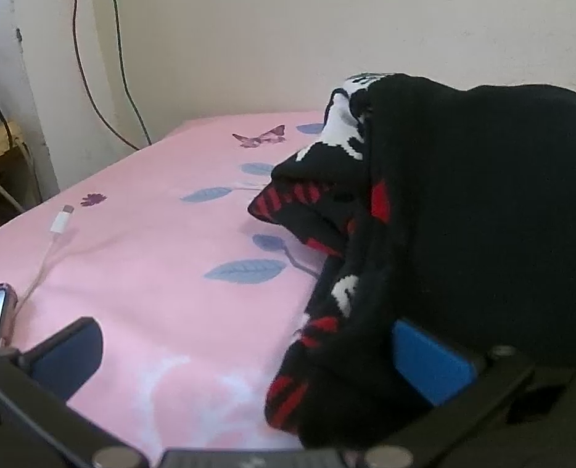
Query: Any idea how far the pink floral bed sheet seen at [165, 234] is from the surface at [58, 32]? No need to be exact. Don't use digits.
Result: four hundred nineteen millimetres
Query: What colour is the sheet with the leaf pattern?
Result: The sheet is pink.
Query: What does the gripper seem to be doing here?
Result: Handling or folding dark fabric
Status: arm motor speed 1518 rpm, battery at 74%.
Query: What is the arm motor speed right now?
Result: 1518 rpm
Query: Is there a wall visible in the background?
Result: Yes, a pale wall is visible in the background.
